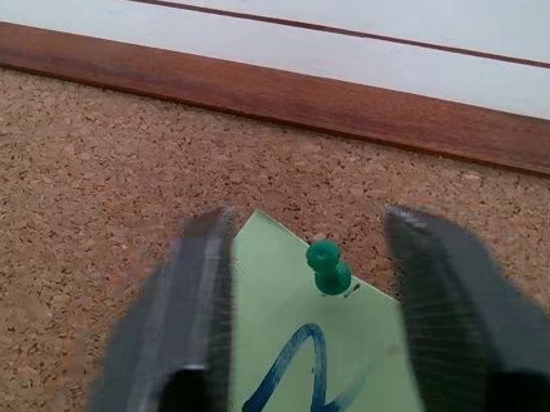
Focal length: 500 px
Can you tell how far the green note located at (325, 398) is from the camera? Roughly is fine.
about 10 centimeters

What distance is the green pushpin from the camera at? Roughly is fine.
about 11 centimeters

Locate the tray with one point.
no tray in view

